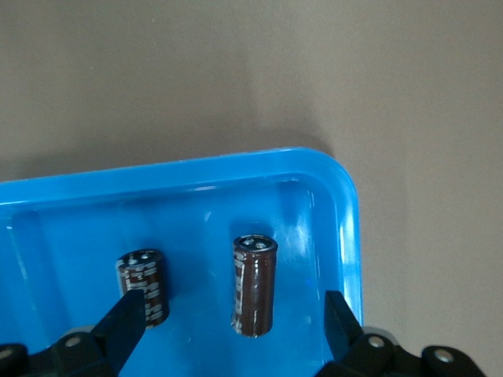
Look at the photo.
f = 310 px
Along where the gripper points, the separation between its tips and the capacitor at column 255, row 284 is 2 centimetres.
To center the capacitor at column 255, row 284 on the tool axis, the gripper moves 1 centimetre to the right and 0 centimetres up.
